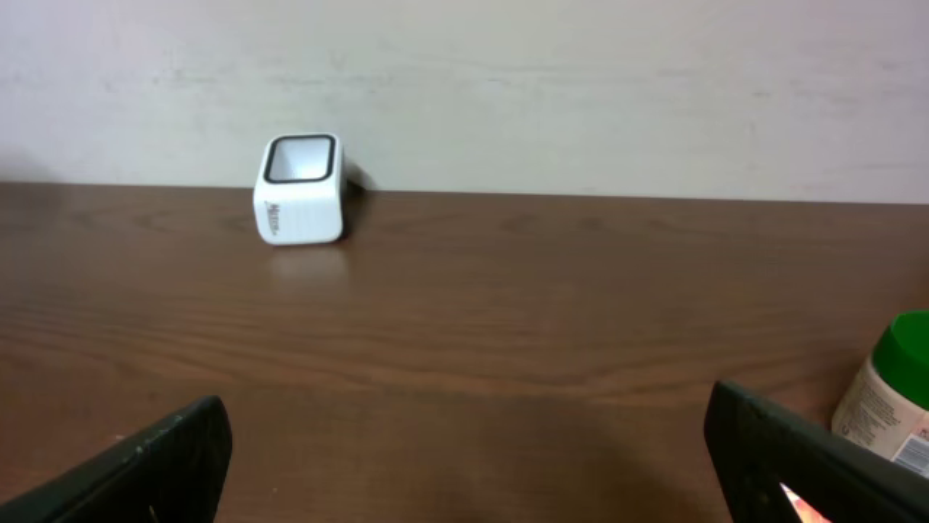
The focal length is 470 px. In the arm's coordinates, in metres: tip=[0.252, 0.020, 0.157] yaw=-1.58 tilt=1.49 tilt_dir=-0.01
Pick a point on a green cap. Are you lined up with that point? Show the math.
Green cap: at (902, 353)
Going straight down, the gripper lands: below the picture
Gap right in the picture ~ 0.226 m
Gap up in the picture ~ 0.124 m
Picture right, in the arm's axes = (cos(yaw), sin(yaw)) = (cos(-1.58), sin(-1.58)) = (-0.009, -1.000)
Picture up, in the arm's axes = (-sin(yaw), cos(yaw)) = (1.000, -0.009)
Move = gap right * picture right + gap up * picture up = 0.226 * (-0.009, -1.000) + 0.124 * (1.000, -0.009) = (0.122, -0.227) m
Goal = tip + move = (0.252, 0.020) + (0.122, -0.227) = (0.374, -0.207) m
Distance to move = sqrt(0.122**2 + (-0.227)**2) = 0.258 m
Lined up (within 0.02 m)? 0.258 >= 0.02, so no
